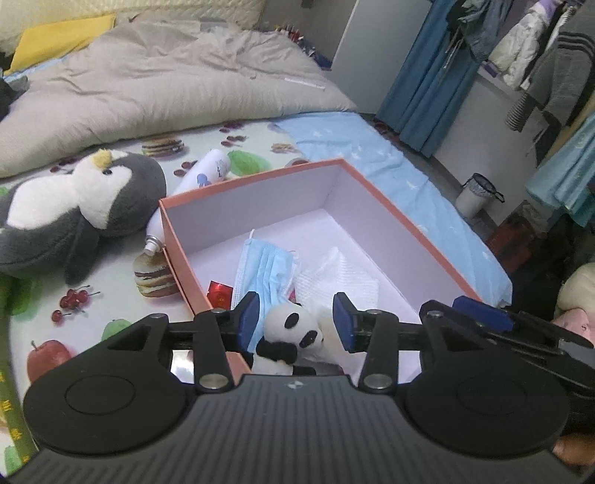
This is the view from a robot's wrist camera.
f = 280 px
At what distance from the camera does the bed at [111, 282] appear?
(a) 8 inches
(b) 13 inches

(b)

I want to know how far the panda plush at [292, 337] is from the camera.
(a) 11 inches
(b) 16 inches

(a)

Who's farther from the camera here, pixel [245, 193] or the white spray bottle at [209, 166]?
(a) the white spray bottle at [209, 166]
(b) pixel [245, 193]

(a)

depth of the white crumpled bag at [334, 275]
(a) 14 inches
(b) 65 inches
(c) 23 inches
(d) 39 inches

(a)

